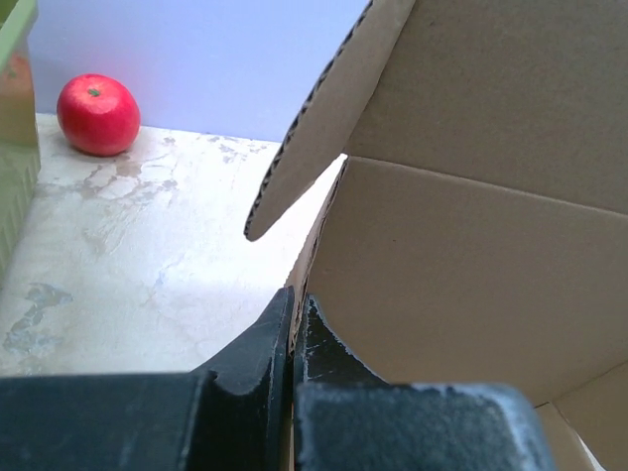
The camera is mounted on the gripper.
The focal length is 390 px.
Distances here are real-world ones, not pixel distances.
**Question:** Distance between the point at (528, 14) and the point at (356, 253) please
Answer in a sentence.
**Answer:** The point at (528, 14) and the point at (356, 253) sit about 0.093 m from each other.

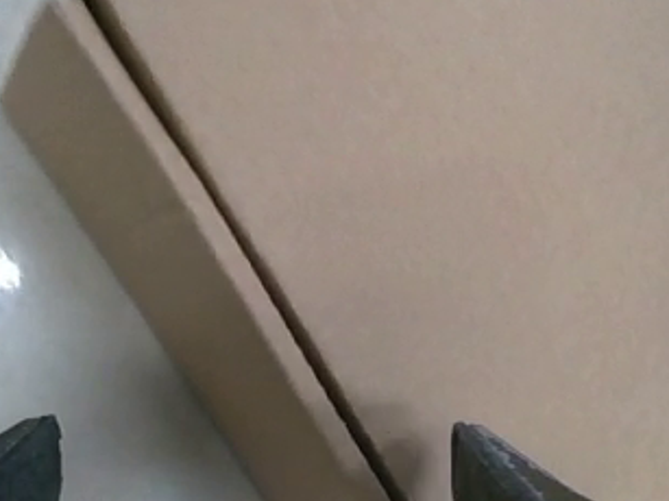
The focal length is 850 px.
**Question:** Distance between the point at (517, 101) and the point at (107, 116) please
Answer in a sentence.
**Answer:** The point at (517, 101) and the point at (107, 116) sit about 0.087 m from each other.

